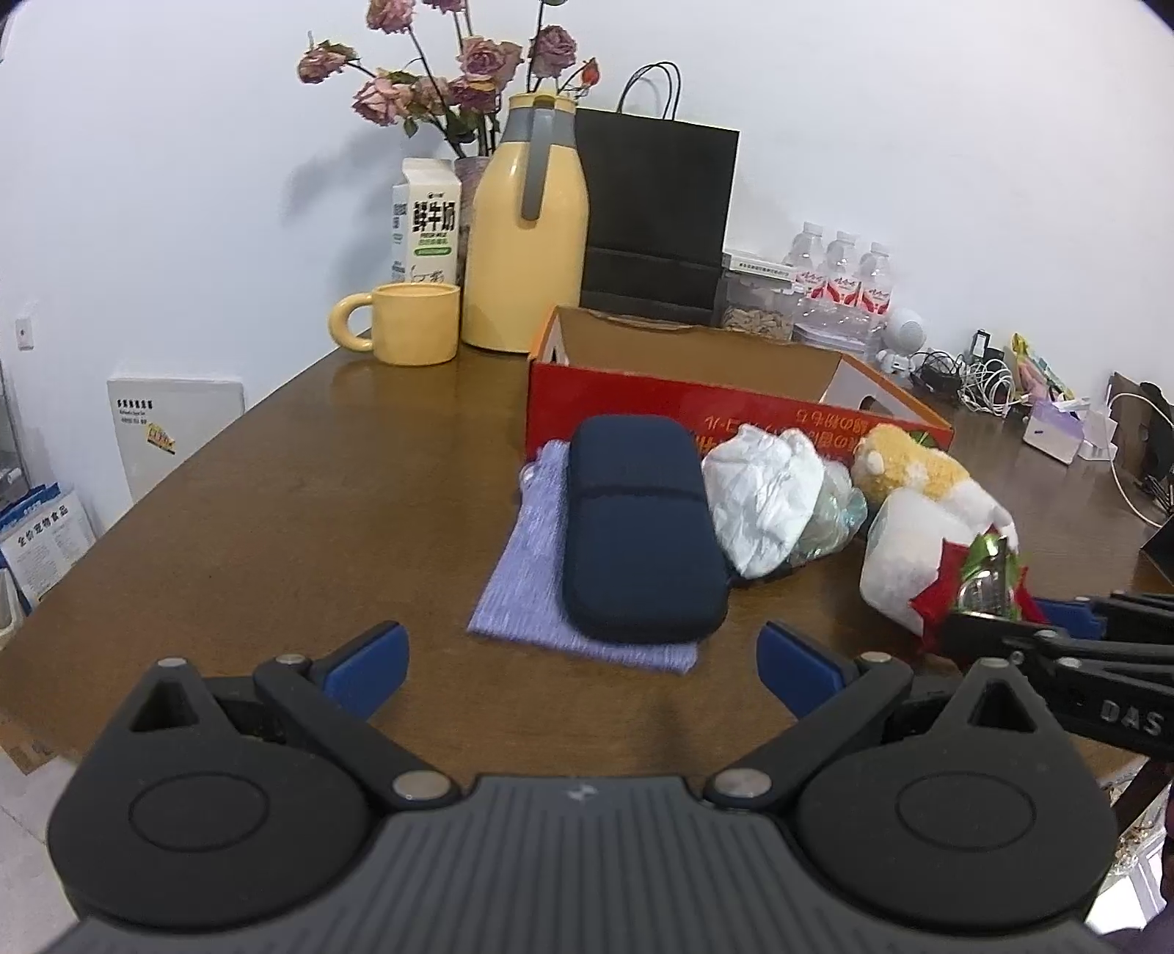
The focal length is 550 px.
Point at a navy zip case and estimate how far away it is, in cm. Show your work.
Pixel: (638, 529)
Endpoints: (564, 527), (715, 532)
Apparent span = √((715 − 564)² + (532 − 527)²) = 151 px
True span ≈ 7.0 cm
Distance = focal length × true span ÷ apparent span = 550 × 7.0 ÷ 151 = 25.5 cm
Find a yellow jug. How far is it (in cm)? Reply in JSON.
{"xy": [530, 243], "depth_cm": 55.7}
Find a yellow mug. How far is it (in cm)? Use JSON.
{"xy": [409, 323], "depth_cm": 52.3}
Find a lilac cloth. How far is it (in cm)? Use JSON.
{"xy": [530, 566], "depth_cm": 26.2}
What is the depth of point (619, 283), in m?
0.715
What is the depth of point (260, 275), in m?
0.803
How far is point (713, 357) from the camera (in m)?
0.562
